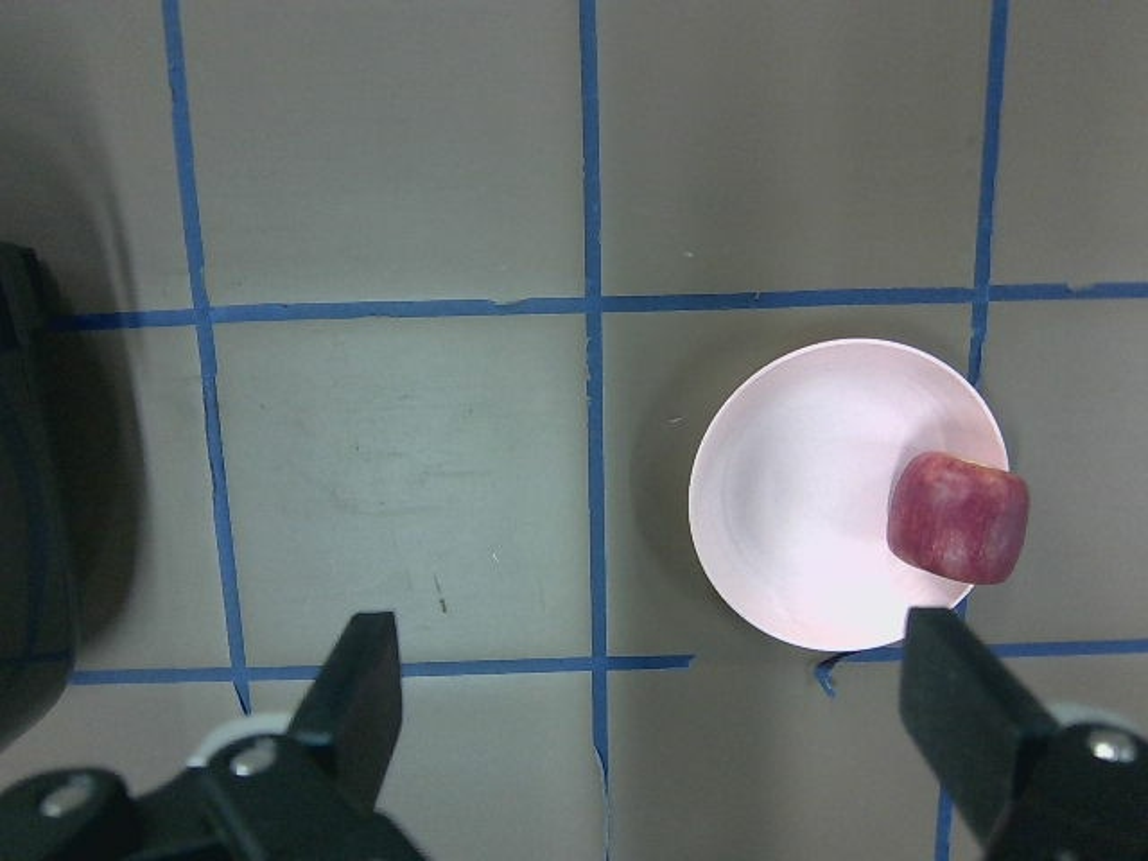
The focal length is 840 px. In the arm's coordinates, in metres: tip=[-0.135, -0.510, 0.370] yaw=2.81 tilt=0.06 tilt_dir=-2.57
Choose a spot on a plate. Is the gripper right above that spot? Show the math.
Plate: at (802, 456)
Spot straight below the gripper: (599, 394)
Gap right in the picture ≈ 0.128 m
Gap up in the picture ≈ -0.042 m
Picture right, in the arm's axes = (cos(yaw), sin(yaw)) = (cos(2.81), sin(2.81)) = (-0.946, 0.326)
Picture up, in the arm's axes = (-sin(yaw), cos(yaw)) = (-0.326, -0.946)
Move = gap right * picture right + gap up * picture up = 0.128 * (-0.946, 0.326) + (-0.042) * (-0.326, -0.946) = (-0.107, 0.081) m
New position = tip + move = (-0.135, -0.510) + (-0.107, 0.081) = (-0.242, -0.429) m
Distance to move = sqrt((-0.107)^2 + 0.081^2) = 0.134 m
Lined up (within 0.02 m)? 0.134 >= 0.02, so no
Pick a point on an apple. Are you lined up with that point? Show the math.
Apple: at (958, 512)
Spot straight below the gripper: (599, 394)
Gap right in the picture ≈ 0.198 m
Gap up in the picture ≈ -0.062 m
Picture right, in the arm's axes = (cos(yaw), sin(yaw)) = (cos(2.81), sin(2.81)) = (-0.946, 0.326)
Picture up, in the arm's axes = (-sin(yaw), cos(yaw)) = (-0.326, -0.946)
Move = gap right * picture right + gap up * picture up = 0.198 * (-0.946, 0.326) + (-0.062) * (-0.326, -0.946) = (-0.167, 0.123) m
New position = tip + move = (-0.135, -0.510) + (-0.167, 0.123) = (-0.302, -0.387) m
Distance to move = sqrt((-0.167)^2 + 0.123^2) = 0.207 m
Lined up (within 0.02 m)? 0.207 >= 0.02, so no
